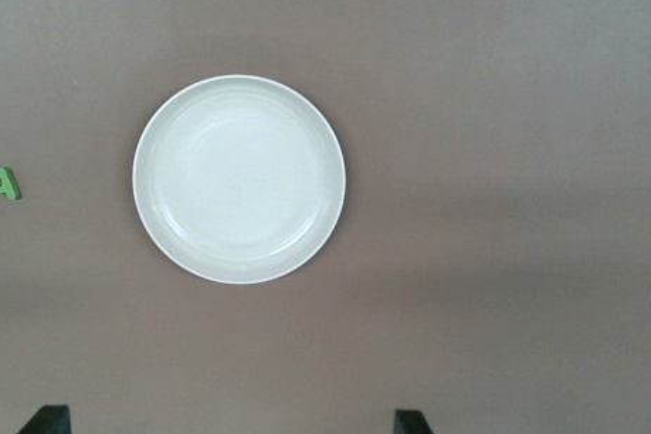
In reality, the beige plate is 20.0 centimeters wide.
